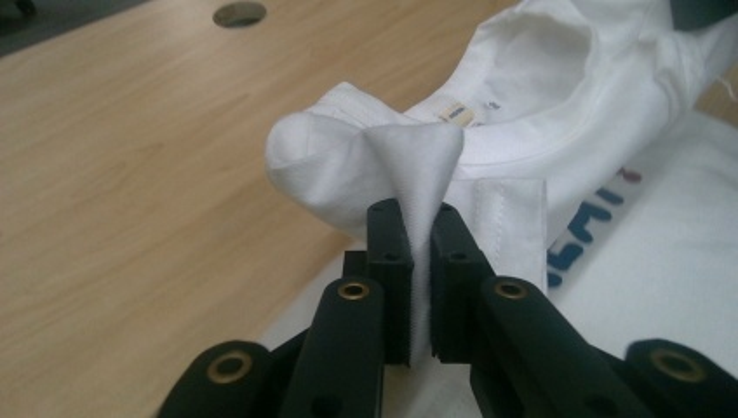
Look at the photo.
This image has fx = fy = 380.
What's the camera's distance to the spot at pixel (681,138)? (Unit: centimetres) Roughly 25.4 cm from the viewpoint.
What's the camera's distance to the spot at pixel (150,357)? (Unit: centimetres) Roughly 17.7 cm from the viewpoint.
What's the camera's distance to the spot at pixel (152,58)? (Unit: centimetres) Roughly 31.2 cm from the viewpoint.
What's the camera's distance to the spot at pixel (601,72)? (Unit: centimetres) Roughly 16.2 cm from the viewpoint.
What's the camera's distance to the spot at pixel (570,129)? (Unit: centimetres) Roughly 15.9 cm from the viewpoint.
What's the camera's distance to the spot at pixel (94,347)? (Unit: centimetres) Roughly 17.9 cm from the viewpoint.
